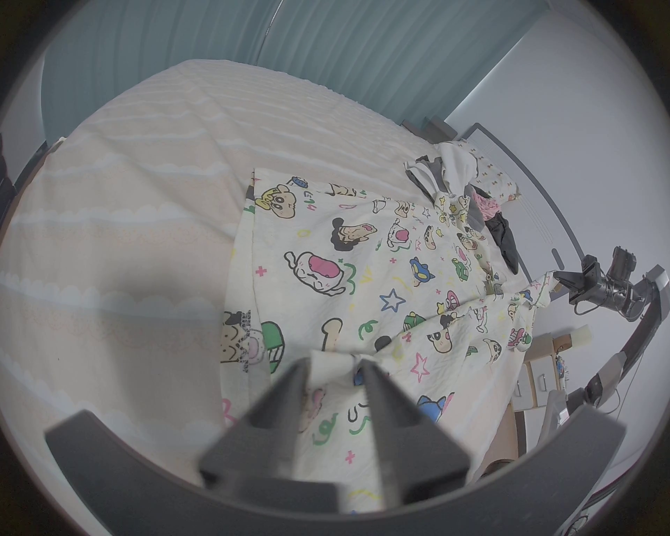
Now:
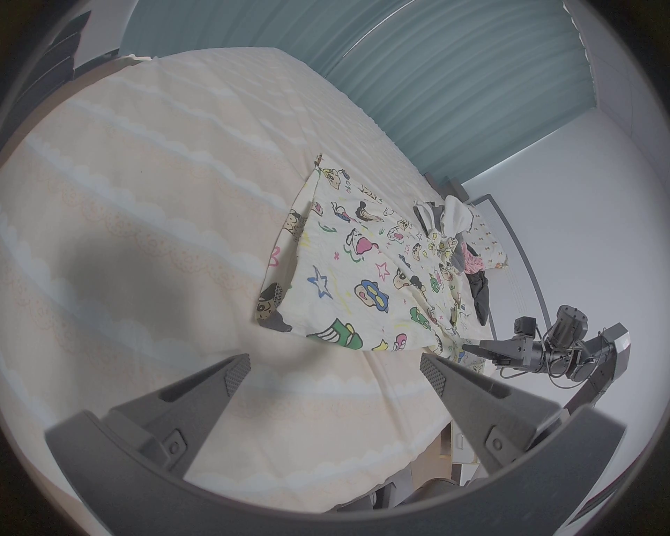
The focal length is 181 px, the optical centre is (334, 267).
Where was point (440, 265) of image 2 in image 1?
[459, 235]
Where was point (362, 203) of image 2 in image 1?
[337, 221]
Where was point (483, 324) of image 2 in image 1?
[515, 272]
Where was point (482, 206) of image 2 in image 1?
[474, 138]
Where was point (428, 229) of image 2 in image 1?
[432, 194]
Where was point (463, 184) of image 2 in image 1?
[446, 120]
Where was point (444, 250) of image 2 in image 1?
[458, 214]
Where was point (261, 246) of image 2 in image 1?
[207, 400]
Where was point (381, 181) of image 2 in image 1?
[357, 159]
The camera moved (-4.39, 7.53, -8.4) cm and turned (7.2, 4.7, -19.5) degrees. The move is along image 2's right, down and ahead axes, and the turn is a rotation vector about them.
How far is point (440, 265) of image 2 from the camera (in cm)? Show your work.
Same point in image 1: (459, 235)
Lens distortion: too large to triangulate
Depth by eye ≈ 48.1 cm
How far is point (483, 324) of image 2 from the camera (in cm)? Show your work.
Same point in image 1: (515, 272)
Lens distortion: too large to triangulate
Depth by eye ≈ 69.4 cm
